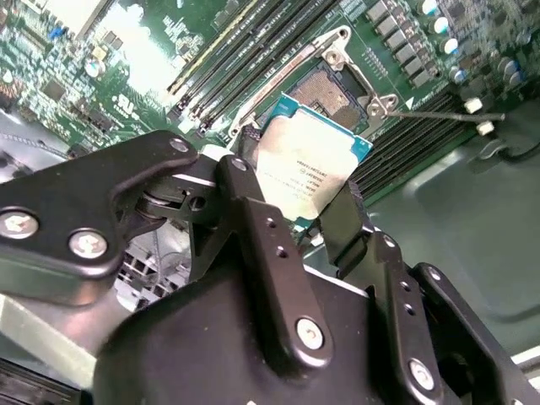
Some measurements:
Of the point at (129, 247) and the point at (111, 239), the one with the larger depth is the point at (129, 247).
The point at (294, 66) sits 21.3 centimetres from the camera.
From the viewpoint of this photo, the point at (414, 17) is 19.7 centimetres away.
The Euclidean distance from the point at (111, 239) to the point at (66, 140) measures 21.7 centimetres.
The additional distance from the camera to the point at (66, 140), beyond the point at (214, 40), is 3.7 centimetres.
